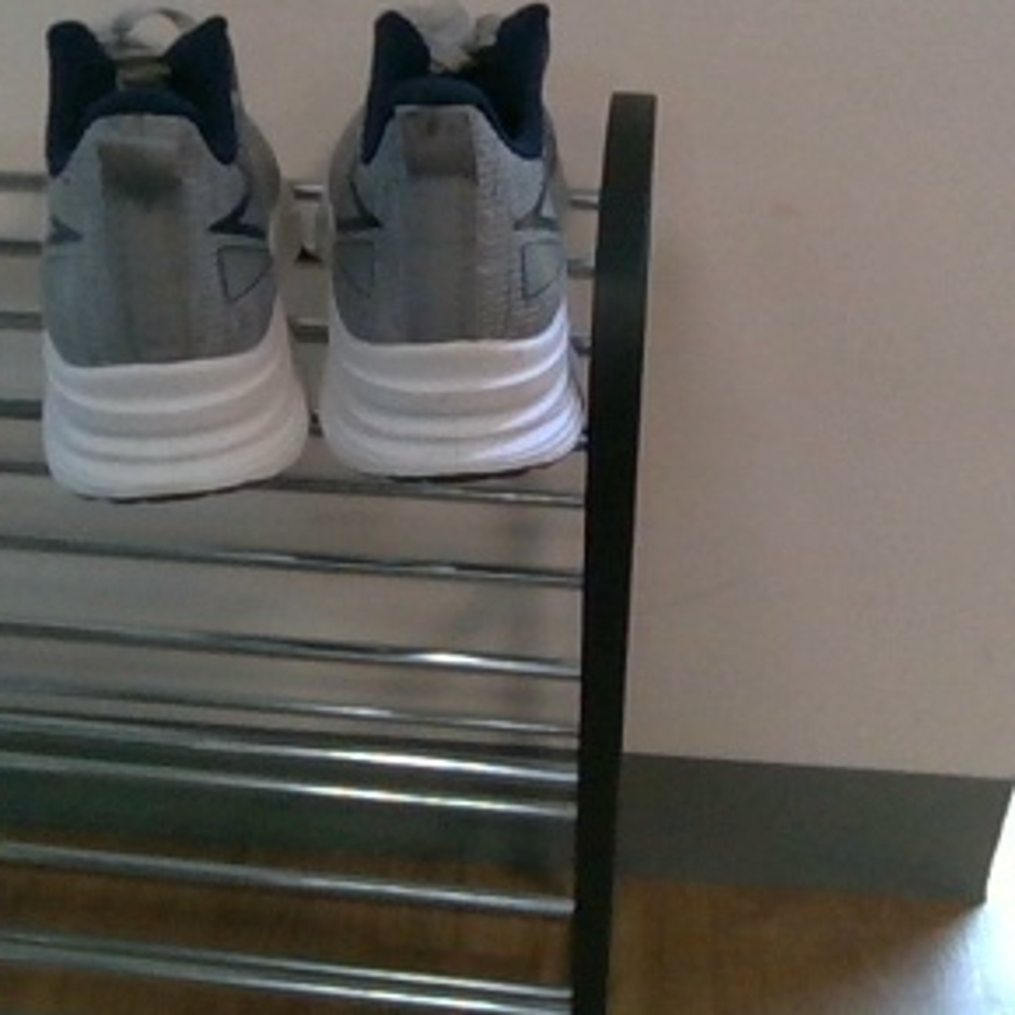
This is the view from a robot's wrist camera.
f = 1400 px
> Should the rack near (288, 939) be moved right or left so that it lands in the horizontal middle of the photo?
right
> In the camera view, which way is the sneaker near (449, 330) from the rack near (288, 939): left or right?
right
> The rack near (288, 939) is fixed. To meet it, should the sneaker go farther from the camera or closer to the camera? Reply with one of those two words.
farther
